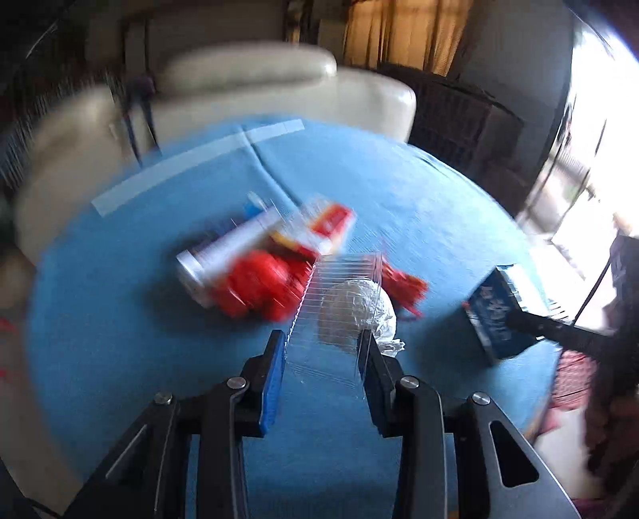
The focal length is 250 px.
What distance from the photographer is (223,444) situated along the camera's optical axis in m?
0.05

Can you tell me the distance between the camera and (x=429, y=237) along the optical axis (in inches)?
11.88

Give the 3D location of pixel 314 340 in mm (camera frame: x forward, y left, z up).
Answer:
(125, 3, -35)

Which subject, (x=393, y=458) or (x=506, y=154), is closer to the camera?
(x=393, y=458)

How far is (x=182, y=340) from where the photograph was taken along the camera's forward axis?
179 millimetres

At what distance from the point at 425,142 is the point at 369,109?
155.7 centimetres

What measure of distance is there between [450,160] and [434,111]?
47.7 cm

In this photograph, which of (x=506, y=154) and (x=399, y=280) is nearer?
(x=399, y=280)

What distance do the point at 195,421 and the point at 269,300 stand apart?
0.13 m

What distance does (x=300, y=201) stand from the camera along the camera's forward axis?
327mm

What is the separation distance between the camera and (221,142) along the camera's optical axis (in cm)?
48.5

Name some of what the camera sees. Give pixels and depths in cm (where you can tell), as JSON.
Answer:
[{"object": "foil ball", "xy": [360, 311], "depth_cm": 12.2}, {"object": "clear ridged plastic sheet", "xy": [340, 304]}]

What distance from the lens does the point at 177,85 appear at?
42.5 centimetres

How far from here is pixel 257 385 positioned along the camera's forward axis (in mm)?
75

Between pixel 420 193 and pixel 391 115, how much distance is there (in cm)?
55.0

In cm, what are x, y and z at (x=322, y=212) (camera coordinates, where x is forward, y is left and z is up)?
(23.1, -0.3, 5.8)

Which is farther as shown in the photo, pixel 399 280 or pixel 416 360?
pixel 399 280

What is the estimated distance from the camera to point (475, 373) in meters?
0.18
